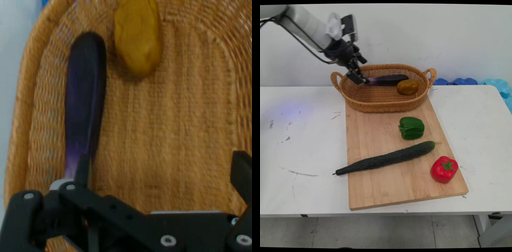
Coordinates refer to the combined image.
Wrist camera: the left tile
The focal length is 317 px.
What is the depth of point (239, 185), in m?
0.172
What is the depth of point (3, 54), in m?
0.463
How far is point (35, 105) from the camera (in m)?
0.348
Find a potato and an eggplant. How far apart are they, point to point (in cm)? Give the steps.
Potato: pixel (139, 37), depth ≈ 32.1 cm
Eggplant: pixel (84, 100), depth ≈ 33.6 cm
Gap in the image plane ≈ 8.4 cm
Depth gap = 33.6 - 32.1 = 1.5 cm
Total distance = √(gap in the image plane² + depth gap²) = √(8.4² + 1.5²) = 8.5 cm
